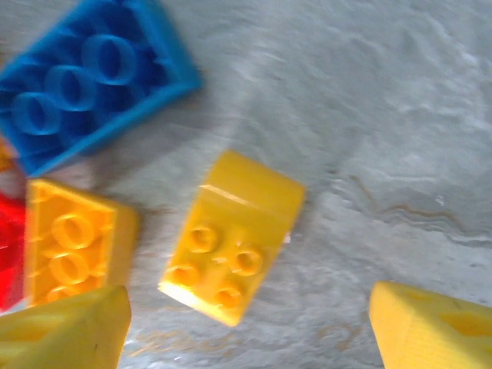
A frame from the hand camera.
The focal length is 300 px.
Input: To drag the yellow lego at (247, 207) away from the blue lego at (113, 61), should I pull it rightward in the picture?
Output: yes
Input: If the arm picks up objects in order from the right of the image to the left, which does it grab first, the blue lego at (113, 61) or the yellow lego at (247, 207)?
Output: the yellow lego
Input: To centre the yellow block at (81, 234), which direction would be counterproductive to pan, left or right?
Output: right
